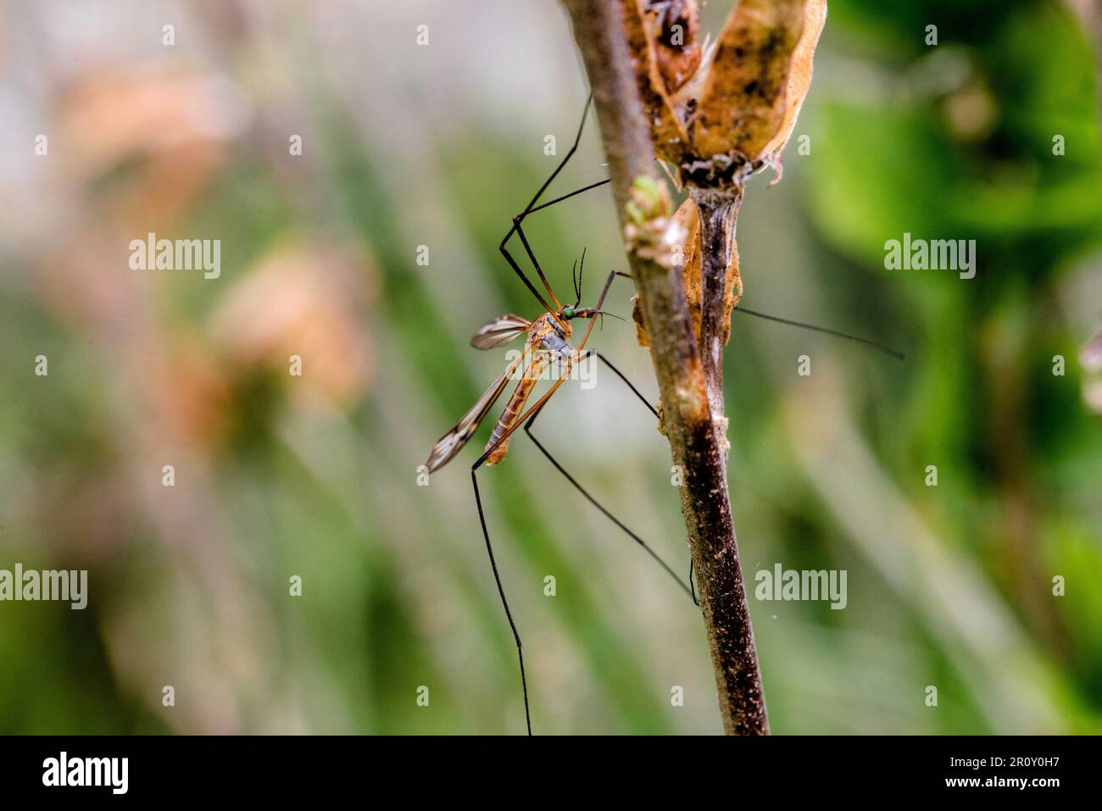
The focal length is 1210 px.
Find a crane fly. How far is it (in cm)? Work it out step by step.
Pixel: (536, 365)
Opposite edges: (527, 726), (588, 100)
Apparent size = sqrt((588 - 527)^2 + (726 - 100)^2) = 629 px
Actual size ≈ 6.3 cm
Depth = focal length * actual size / apparent size = 1210 * 6.3 / 629 = 12.1 cm
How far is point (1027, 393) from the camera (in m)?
0.13
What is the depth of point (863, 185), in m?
0.13
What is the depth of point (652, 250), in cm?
6.1
